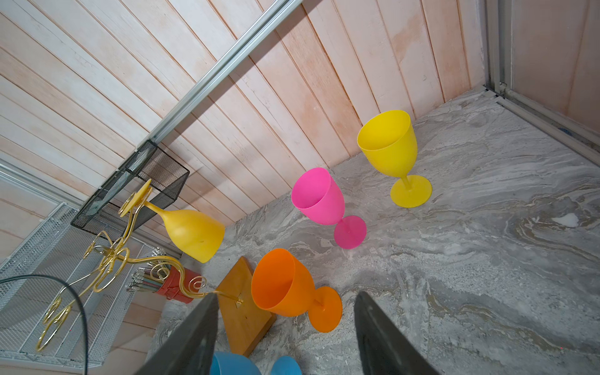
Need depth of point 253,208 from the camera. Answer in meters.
0.780 m
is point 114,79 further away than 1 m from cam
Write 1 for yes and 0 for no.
0
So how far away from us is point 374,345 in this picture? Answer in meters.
0.075 m
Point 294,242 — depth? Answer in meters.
0.550 m
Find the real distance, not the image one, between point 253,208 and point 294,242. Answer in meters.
0.278 m
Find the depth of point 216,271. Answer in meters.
0.694 m
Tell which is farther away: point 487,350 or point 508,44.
point 508,44
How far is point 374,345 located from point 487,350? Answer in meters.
0.315 m
